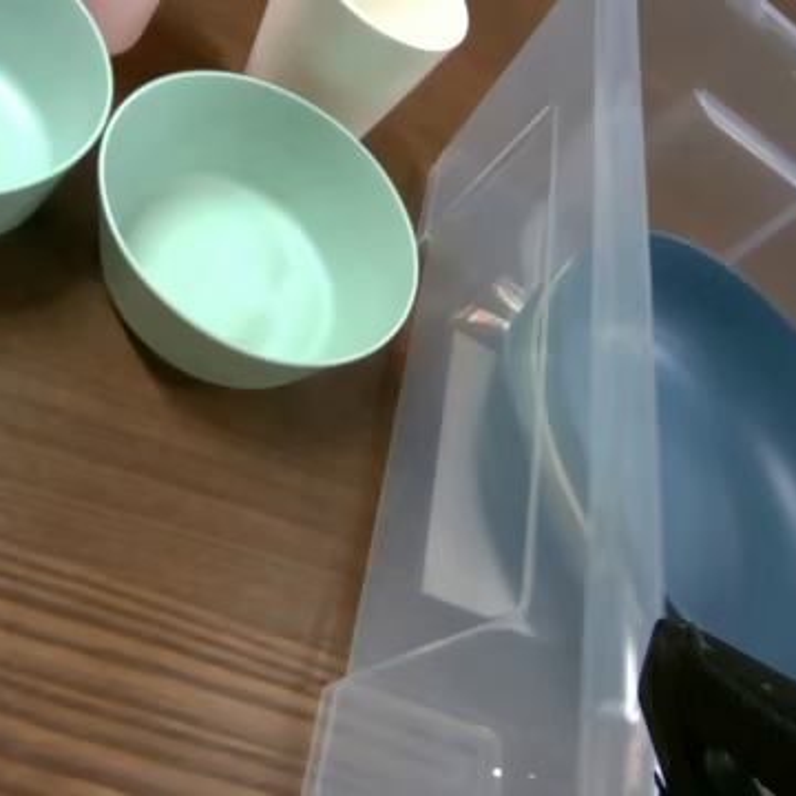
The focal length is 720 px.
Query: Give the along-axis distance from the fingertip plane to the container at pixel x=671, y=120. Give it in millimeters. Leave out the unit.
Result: 294
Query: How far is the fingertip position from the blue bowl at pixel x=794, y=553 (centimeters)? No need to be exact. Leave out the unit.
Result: 32
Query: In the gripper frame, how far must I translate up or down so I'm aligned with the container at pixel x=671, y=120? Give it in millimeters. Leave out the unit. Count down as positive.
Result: -42
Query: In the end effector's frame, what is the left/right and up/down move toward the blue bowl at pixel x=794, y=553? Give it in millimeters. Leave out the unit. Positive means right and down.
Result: 224, 133
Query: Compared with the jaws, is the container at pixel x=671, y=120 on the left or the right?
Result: right
